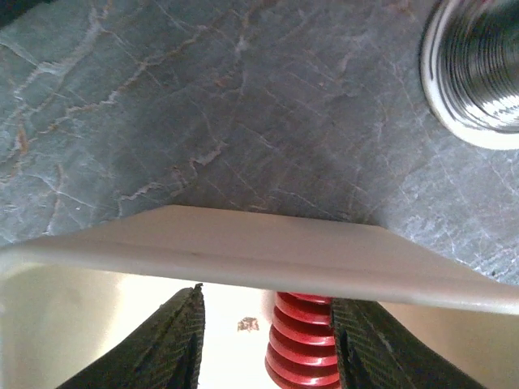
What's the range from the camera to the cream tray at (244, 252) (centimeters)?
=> 6.5 centimeters
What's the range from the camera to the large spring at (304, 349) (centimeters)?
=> 11.1 centimeters
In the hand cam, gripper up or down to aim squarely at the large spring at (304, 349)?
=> down
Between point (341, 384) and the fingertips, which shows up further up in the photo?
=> the fingertips
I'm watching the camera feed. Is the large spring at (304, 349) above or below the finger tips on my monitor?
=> below
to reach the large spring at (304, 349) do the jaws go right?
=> yes
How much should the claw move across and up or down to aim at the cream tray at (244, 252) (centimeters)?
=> left by 0.3 centimeters / up by 3.4 centimeters
